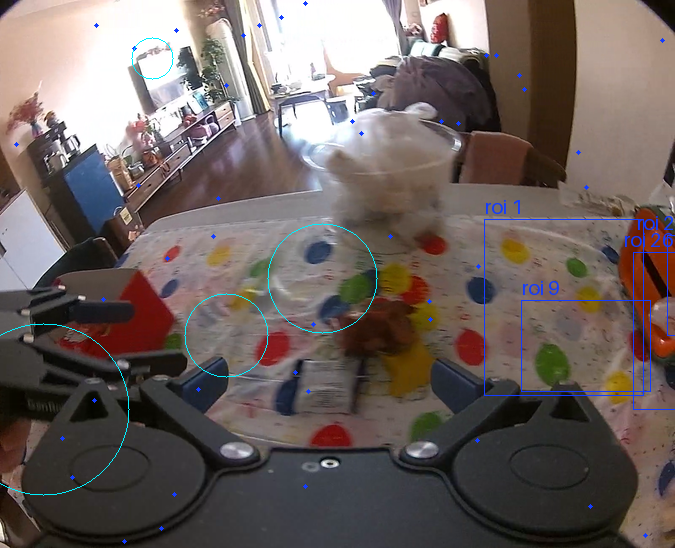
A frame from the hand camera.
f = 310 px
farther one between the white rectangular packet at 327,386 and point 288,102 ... point 288,102
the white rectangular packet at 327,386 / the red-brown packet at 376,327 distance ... 3 in
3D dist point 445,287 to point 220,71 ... 185 in
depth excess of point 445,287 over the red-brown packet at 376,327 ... 3 in
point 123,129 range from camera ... 91 in
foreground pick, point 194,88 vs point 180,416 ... point 180,416
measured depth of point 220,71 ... 138 in
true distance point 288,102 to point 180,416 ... 140 in
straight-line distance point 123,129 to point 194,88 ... 59 in
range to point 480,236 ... 18 in
